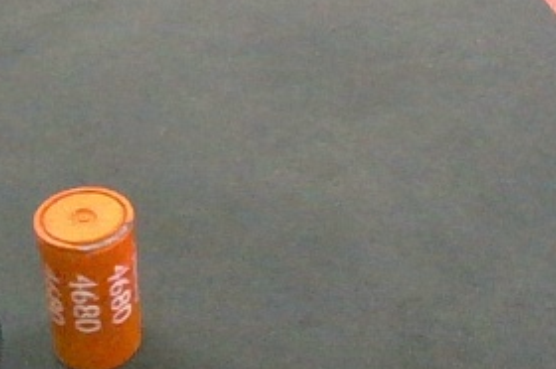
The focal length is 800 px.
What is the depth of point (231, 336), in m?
0.417
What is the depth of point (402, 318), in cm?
43.2
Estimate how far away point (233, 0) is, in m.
0.872
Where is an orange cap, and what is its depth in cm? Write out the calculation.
Position in the image: (86, 280)
Opposite edges: (45, 286), (138, 274)
Span in pixels = sqrt((138 - 45)^2 + (286 - 274)^2) = 94 px
Physical span: about 4.3 cm
Depth = focal length * physical span / span in pixels = 800 * 4.3 / 94 = 36.6 cm
